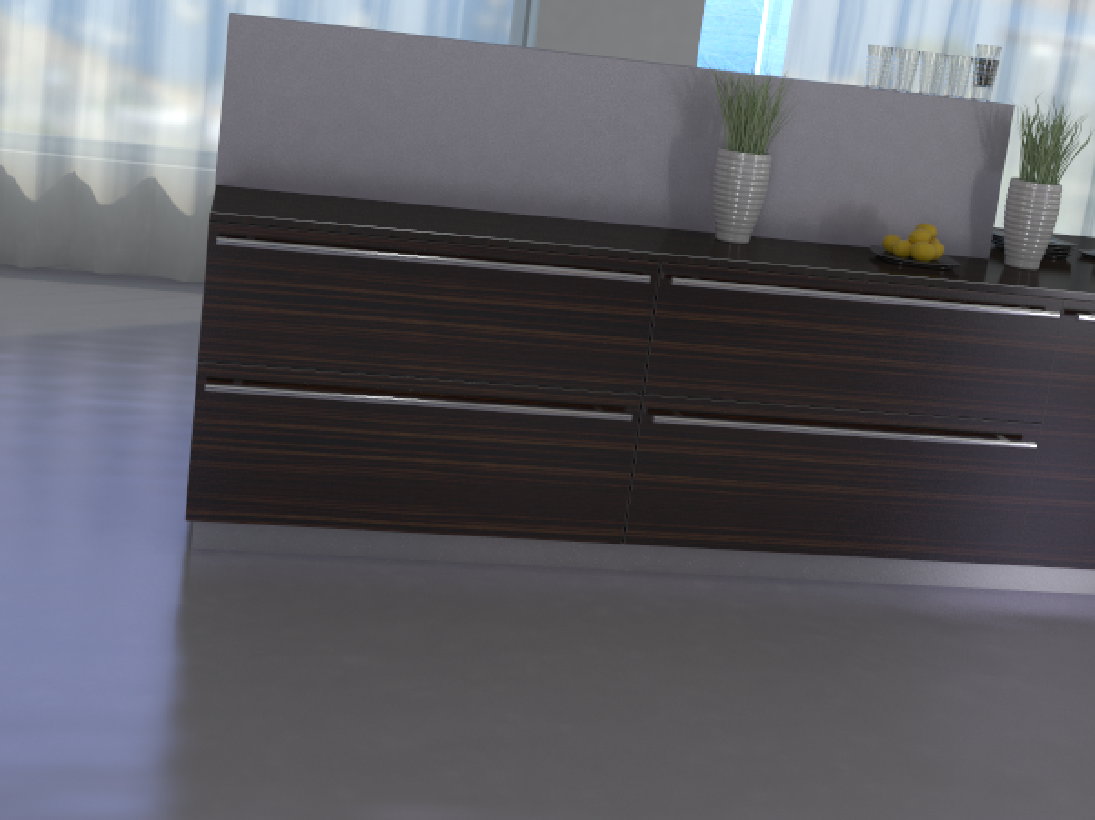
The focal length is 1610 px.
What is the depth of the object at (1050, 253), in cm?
495.5
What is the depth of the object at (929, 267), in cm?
441.1
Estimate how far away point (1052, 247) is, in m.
4.943
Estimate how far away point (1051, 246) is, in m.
4.941
